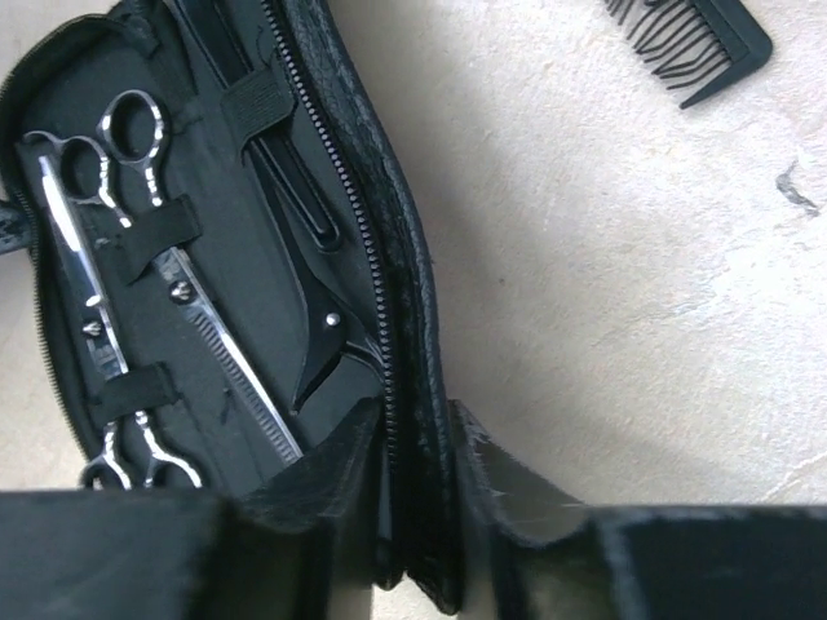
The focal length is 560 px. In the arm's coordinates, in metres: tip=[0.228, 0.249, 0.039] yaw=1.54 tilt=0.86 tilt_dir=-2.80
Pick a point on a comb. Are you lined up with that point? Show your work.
Comb: pixel (702, 39)
Going straight down, the gripper lands at: (450, 399)
Gap right in the image: about 0.068 m
Gap up in the image: about 0.097 m
Image right, in the arm's axes = (cos(yaw), sin(yaw)) = (cos(1.54), sin(1.54)) = (0.031, 1.000)
Image up, in the arm's axes = (-sin(yaw), cos(yaw)) = (-1.000, 0.031)
Move = gap right * image right + gap up * image up = 0.068 * (0.031, 1.000) + 0.097 * (-1.000, 0.031) = (-0.095, 0.071) m
Goal = tip + move = (0.228, 0.249) + (-0.095, 0.071) = (0.133, 0.320) m
Length of the move = sqrt((-0.095)^2 + 0.071^2) = 0.119 m
Lined up (within 0.02 m)? 0.119 >= 0.02, so no
